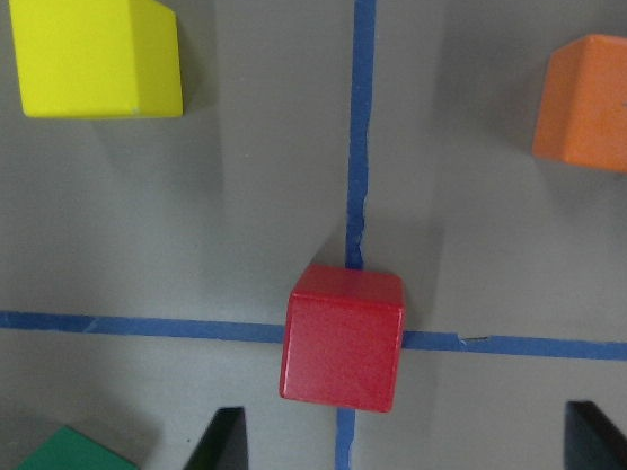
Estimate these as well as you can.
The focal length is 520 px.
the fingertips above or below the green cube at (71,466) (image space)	Above.
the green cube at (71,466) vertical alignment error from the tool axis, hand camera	Down: 7.5 centimeters.
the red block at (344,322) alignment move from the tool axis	Left: 2.0 centimeters, up: 1.3 centimeters.
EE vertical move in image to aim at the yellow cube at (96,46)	Up.
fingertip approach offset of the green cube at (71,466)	9.8 centimeters.
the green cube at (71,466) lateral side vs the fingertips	Left.
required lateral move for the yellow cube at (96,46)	Left.
